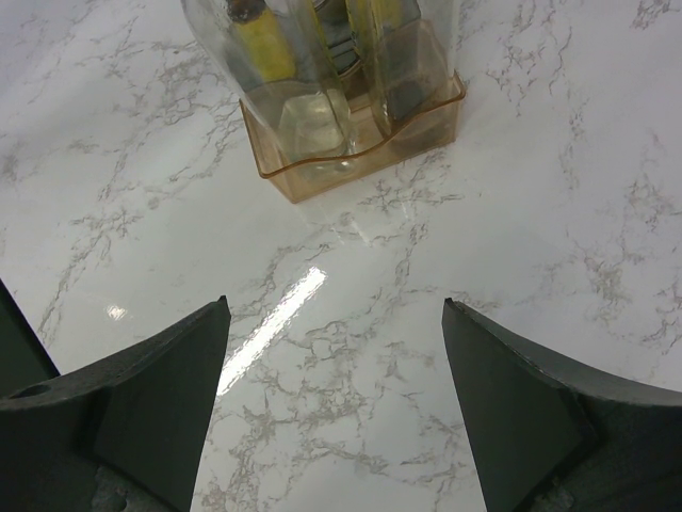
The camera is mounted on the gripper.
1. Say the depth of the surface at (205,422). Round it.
13 cm.
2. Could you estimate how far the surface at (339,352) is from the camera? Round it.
33 cm.
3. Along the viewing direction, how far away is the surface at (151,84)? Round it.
45 cm.
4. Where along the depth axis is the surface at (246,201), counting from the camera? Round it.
38 cm.
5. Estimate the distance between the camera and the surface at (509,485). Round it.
9 cm.
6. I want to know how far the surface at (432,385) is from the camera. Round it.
31 cm.
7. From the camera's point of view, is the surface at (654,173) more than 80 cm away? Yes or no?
No.
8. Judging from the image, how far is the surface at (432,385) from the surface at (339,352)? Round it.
7 cm.
